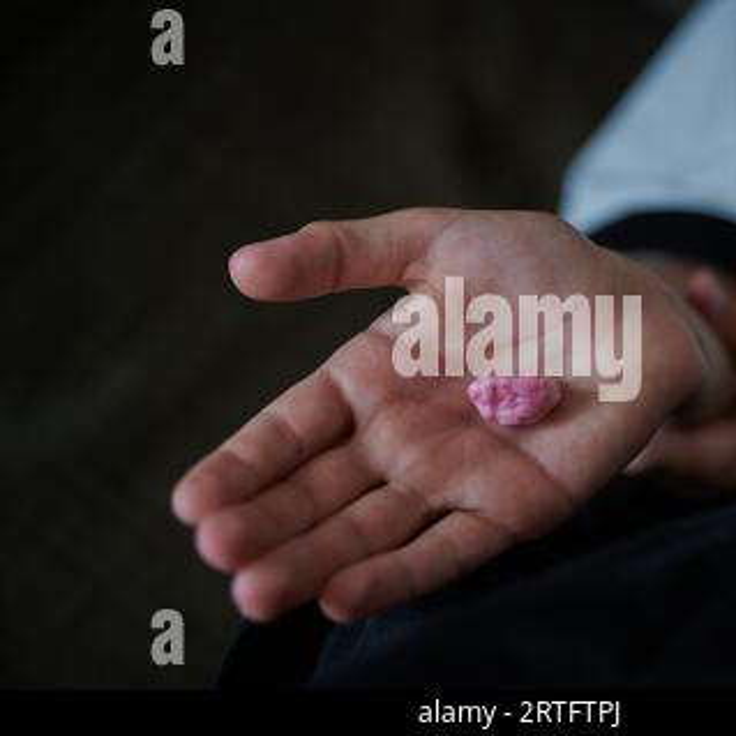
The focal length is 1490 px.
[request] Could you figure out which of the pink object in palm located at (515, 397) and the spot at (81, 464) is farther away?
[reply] The farther one is the spot at (81, 464).
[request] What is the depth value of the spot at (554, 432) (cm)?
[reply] 46.2 cm.
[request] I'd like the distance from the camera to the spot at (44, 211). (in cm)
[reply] Somewhere near 61.7 cm.
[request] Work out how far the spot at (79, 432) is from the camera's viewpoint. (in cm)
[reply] It's 61.8 cm away.
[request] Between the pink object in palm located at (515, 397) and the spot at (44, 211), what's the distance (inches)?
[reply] It comes to 10.5 in.
